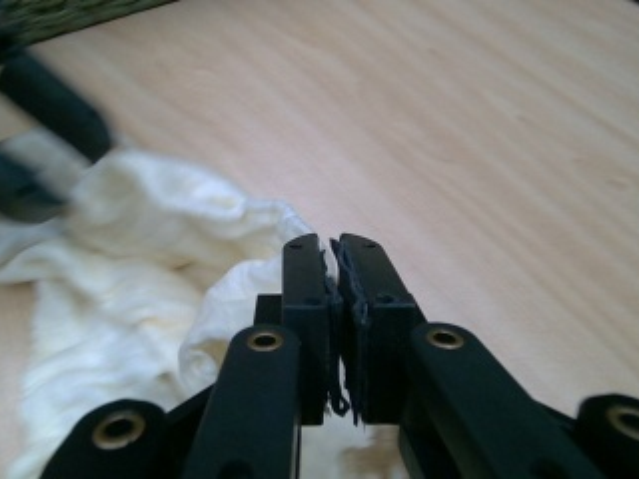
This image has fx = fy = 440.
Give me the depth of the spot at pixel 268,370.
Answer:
about 0.062 metres
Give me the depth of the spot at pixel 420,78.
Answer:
about 0.269 metres
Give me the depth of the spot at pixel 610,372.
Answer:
about 0.174 metres
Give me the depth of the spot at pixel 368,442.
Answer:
about 0.139 metres
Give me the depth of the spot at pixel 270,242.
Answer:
about 0.143 metres
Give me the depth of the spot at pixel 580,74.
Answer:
about 0.287 metres
